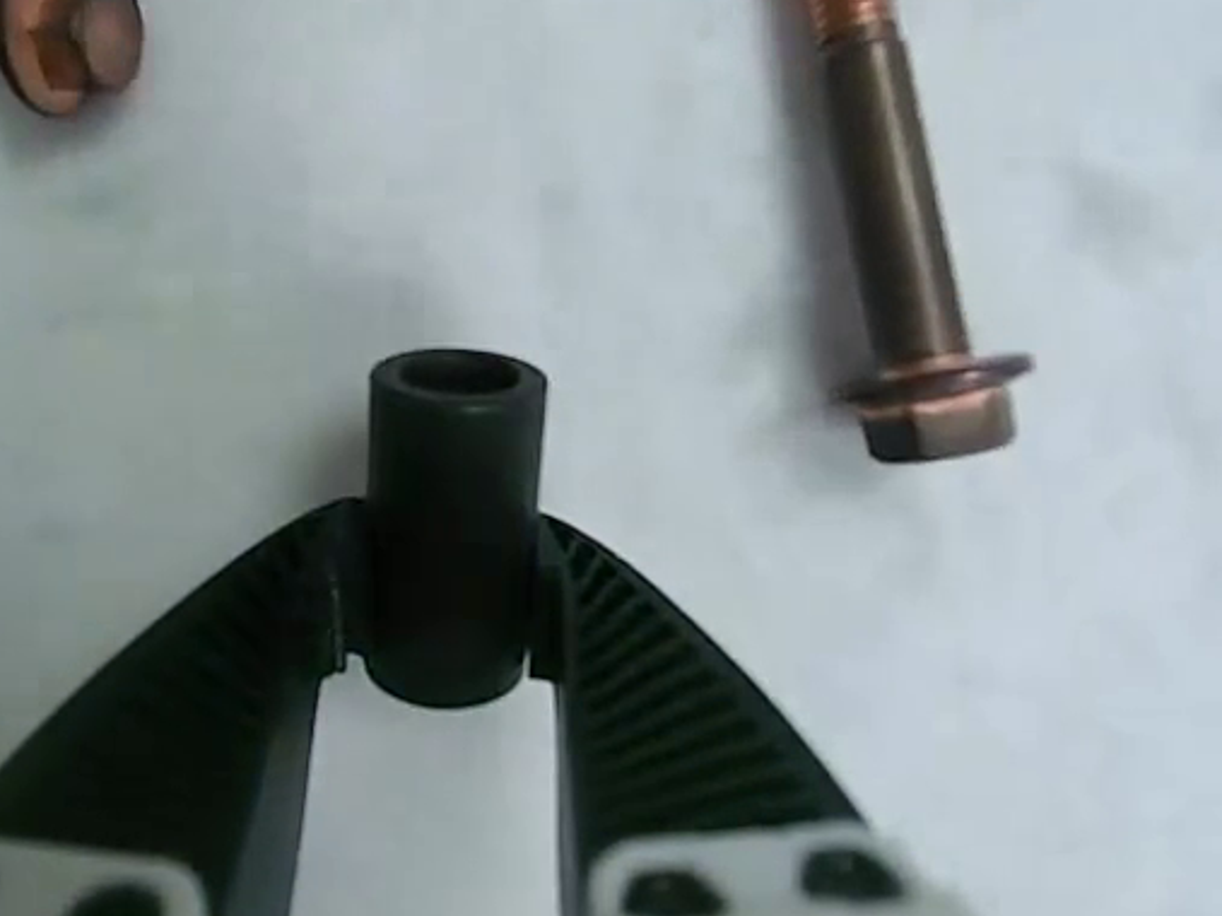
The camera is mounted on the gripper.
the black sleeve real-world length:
0.041 m.
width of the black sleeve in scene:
0.020 m.
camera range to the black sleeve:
0.117 m.
